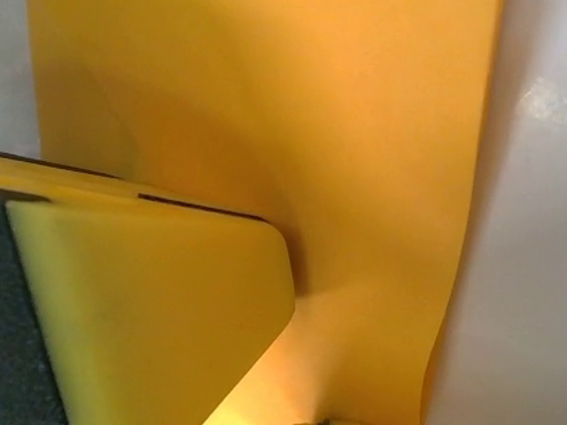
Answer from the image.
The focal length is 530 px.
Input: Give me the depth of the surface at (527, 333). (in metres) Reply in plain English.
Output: It's 0.067 m away.
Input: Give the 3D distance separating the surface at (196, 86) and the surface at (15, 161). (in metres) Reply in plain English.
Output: Approximately 0.032 m.
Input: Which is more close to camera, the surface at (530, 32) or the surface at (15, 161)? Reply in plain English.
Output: That's the surface at (530, 32).
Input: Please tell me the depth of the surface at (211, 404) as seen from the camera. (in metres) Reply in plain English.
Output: The camera is 0.066 m from the surface at (211, 404).
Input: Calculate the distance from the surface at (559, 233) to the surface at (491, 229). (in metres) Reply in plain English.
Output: Roughly 0.008 m.
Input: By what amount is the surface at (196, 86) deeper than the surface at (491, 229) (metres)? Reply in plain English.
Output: 0.024 m behind.
